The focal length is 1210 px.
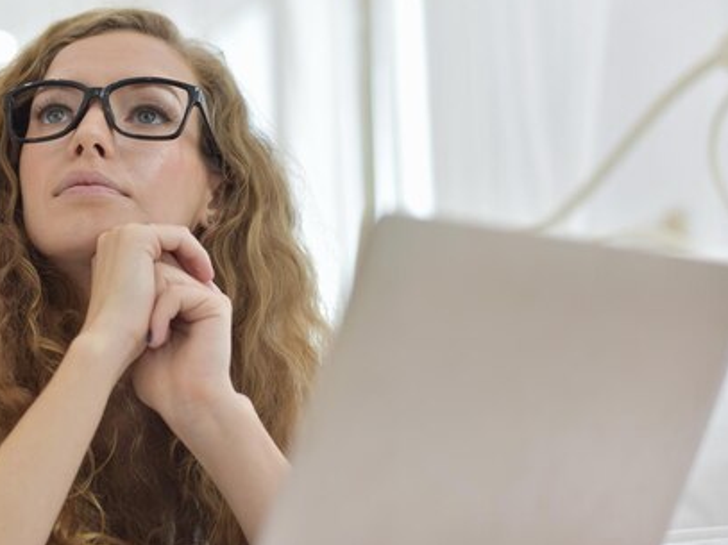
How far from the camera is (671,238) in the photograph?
1916mm

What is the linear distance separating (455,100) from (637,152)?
531mm

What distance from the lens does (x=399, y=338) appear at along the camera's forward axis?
0.57 metres

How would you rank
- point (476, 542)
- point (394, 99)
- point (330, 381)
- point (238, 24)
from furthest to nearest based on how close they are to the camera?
1. point (238, 24)
2. point (394, 99)
3. point (476, 542)
4. point (330, 381)

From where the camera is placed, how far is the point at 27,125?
1.18 meters

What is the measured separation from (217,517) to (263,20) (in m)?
2.27

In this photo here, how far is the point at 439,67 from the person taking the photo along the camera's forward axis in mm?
2532

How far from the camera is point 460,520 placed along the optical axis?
2.11ft

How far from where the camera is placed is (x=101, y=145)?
1.07m

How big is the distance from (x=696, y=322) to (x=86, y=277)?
0.66m

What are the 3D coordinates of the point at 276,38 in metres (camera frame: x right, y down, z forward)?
(-0.23, -0.62, 3.16)

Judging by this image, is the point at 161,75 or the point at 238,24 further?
the point at 238,24

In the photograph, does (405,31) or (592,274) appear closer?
(592,274)

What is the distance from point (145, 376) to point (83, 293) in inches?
7.8

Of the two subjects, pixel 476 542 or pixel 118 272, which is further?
pixel 118 272

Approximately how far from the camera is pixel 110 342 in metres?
0.95

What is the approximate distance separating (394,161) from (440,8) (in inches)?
14.9

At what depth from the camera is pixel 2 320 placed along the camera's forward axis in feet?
3.68

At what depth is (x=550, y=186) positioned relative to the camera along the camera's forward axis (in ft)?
7.22

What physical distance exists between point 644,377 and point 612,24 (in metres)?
1.53

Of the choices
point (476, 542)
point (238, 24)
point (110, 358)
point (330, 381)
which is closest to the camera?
point (330, 381)

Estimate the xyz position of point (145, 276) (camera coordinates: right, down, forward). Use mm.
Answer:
(-181, 3, 992)

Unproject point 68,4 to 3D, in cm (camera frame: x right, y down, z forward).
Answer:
(-86, -78, 348)
